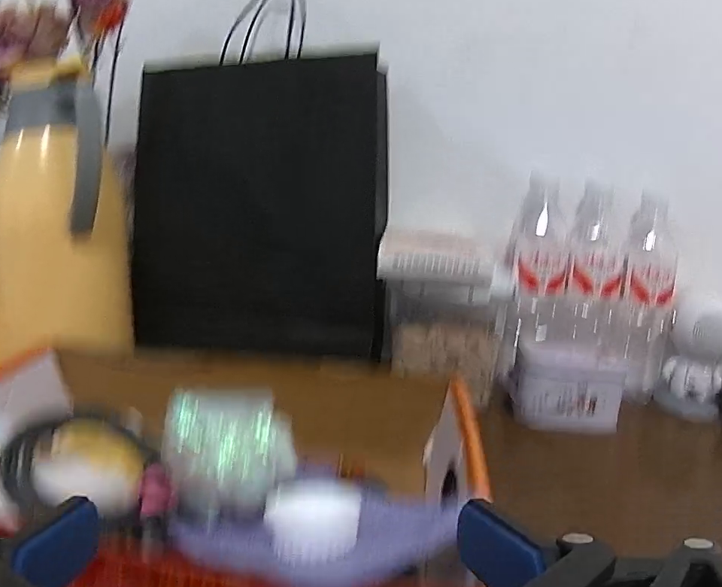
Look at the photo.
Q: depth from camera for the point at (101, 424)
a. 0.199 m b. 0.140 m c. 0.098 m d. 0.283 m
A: d
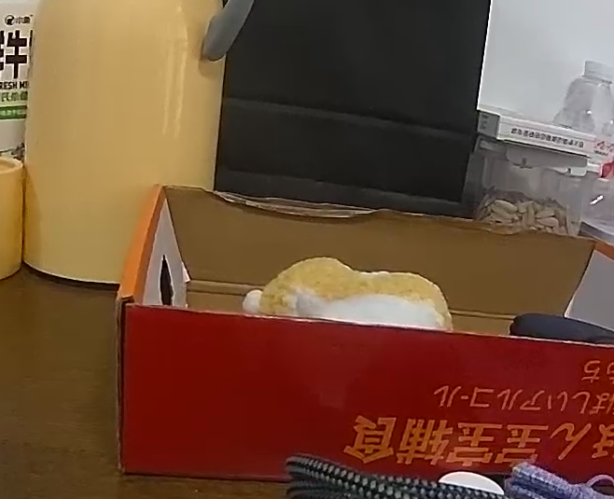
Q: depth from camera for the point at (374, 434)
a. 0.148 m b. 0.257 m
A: b
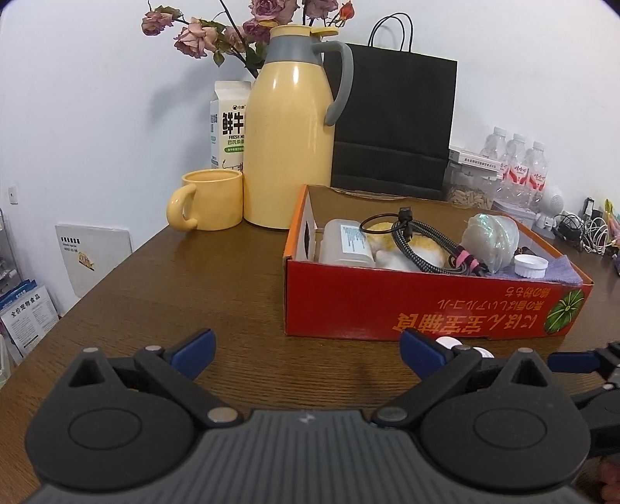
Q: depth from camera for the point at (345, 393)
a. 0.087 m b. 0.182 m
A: b
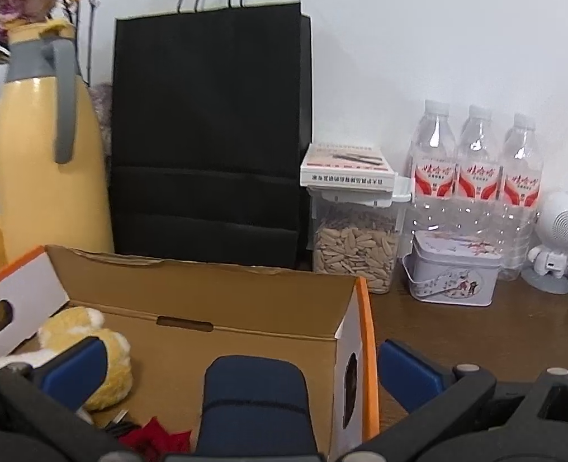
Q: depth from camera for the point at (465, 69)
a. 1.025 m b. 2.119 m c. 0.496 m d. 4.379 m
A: c
